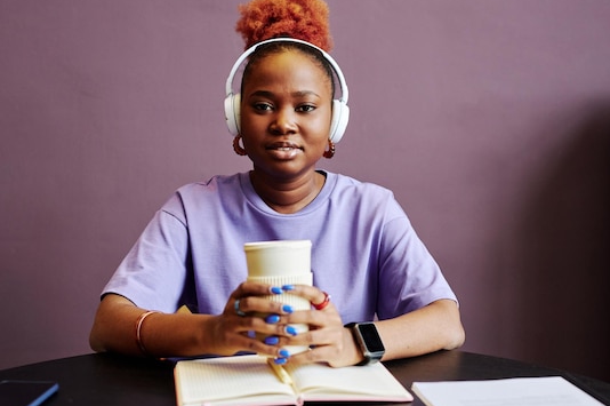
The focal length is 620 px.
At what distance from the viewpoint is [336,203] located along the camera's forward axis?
1.42 metres

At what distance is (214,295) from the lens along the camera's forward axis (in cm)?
134

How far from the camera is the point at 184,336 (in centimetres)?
103

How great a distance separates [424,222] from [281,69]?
100 cm

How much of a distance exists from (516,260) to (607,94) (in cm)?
66

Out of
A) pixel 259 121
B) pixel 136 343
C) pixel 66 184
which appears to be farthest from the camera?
pixel 66 184

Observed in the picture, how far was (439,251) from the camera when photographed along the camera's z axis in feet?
6.93

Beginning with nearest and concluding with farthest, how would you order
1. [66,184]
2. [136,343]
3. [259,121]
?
[136,343]
[259,121]
[66,184]

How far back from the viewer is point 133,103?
2.01 metres

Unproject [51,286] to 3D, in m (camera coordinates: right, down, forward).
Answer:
(-0.82, 0.27, 2.02)

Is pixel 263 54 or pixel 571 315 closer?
pixel 263 54

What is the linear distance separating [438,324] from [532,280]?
1.13m

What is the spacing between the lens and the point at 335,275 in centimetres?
137

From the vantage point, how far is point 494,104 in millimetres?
2103

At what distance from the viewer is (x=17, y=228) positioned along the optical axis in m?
2.00

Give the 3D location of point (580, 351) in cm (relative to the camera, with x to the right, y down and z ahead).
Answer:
(97, 52, 217)

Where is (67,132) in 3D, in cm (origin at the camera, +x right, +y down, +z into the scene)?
(-77, -23, 199)

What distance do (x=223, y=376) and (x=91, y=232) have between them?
1258mm

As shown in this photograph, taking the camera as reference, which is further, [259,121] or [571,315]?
[571,315]

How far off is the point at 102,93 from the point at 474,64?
1.24 metres

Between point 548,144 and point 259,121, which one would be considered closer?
point 259,121

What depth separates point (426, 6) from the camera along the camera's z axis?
2064 mm

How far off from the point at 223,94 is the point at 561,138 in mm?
1172
